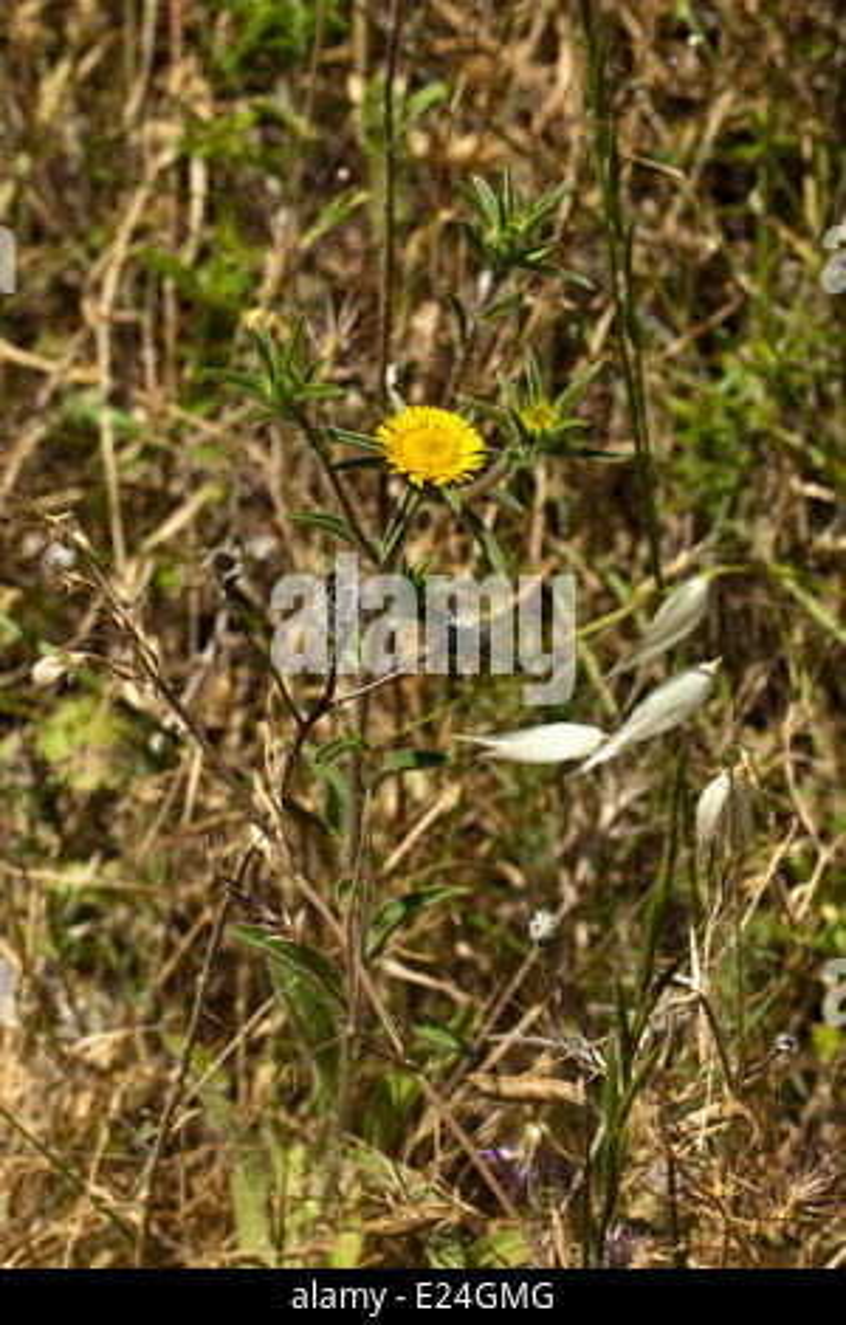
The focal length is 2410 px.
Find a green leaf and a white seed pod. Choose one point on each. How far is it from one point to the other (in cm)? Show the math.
Green leaf: pixel (297, 962), depth ≈ 41.9 cm
White seed pod: pixel (540, 742), depth ≈ 40.7 cm
Offset across the image ≈ 5.7 cm
Depth offset = 41.9 - 40.7 = 1.2 cm
Total distance = sqrt(offset across the image^2 + depth offset^2) = sqrt(5.7^2 + 1.2^2) = 5.8 cm
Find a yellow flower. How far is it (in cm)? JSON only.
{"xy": [432, 446], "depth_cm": 38.0}
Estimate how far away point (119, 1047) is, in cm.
49.9
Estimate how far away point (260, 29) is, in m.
0.568
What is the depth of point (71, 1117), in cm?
49.9
